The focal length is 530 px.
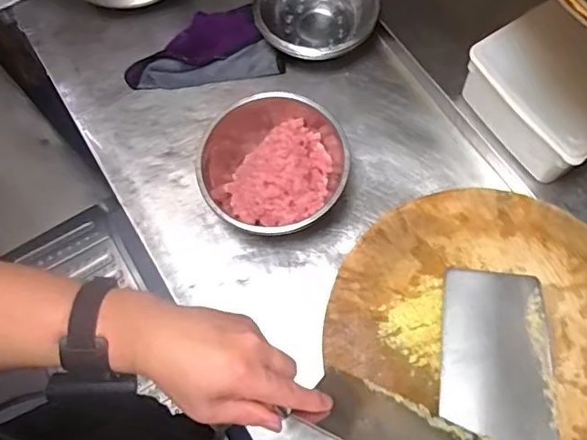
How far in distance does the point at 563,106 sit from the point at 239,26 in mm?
468

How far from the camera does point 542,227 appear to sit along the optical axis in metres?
0.606

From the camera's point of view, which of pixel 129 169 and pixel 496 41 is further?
pixel 129 169

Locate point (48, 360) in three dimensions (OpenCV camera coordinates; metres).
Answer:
(-0.187, 0.107, 0.413)

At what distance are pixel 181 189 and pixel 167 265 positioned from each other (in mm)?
109

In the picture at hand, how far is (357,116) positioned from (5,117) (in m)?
0.685

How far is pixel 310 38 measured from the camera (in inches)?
32.31

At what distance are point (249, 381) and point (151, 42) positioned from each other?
590mm

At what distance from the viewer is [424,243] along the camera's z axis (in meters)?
0.610

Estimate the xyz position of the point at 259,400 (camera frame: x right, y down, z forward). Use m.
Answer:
(-0.026, 0.140, 0.417)

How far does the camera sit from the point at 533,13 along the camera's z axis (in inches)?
26.44

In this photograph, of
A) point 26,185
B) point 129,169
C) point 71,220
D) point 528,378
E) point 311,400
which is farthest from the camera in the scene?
point 71,220

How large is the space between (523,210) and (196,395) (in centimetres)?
42.4

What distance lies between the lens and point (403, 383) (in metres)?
0.562

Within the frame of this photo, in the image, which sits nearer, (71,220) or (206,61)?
(206,61)

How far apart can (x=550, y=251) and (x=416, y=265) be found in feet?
0.498

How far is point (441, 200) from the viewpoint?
0.621 m

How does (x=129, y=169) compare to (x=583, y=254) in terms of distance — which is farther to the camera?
(x=129, y=169)

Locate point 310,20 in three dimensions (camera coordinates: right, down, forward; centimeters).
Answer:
(2.7, -30.7, 81.4)

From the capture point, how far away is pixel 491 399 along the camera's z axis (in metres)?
0.494

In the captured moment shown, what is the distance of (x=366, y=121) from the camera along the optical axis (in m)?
0.761

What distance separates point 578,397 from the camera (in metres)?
0.549

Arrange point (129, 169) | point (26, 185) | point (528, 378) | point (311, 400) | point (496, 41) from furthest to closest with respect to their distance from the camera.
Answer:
point (26, 185)
point (129, 169)
point (496, 41)
point (528, 378)
point (311, 400)
